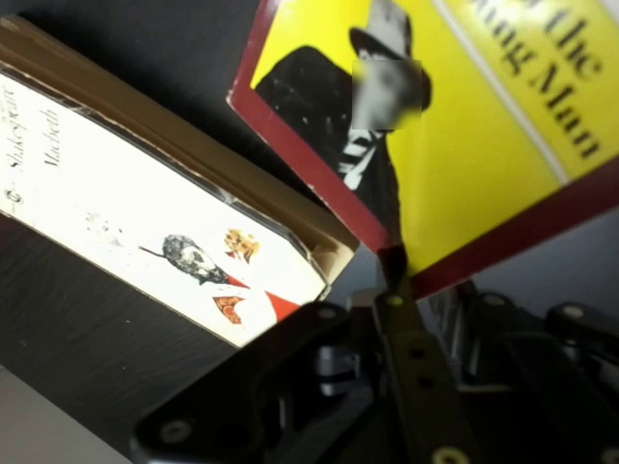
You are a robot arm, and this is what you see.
The camera sees the cream Macbeth book at (126,200) at a depth of 221 mm.
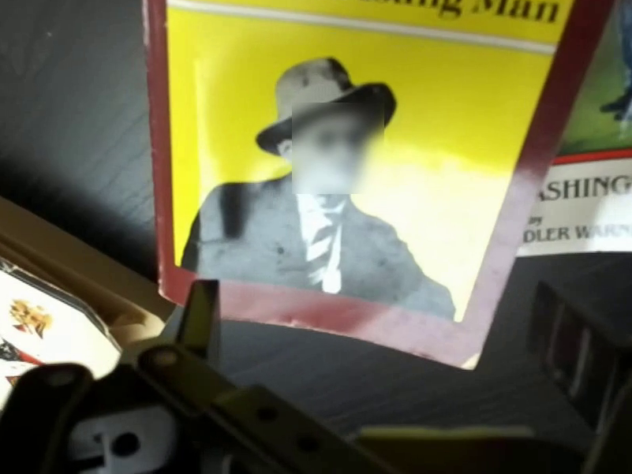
The camera sees the yellow-covered book at (363,169) at a depth of 150 mm.
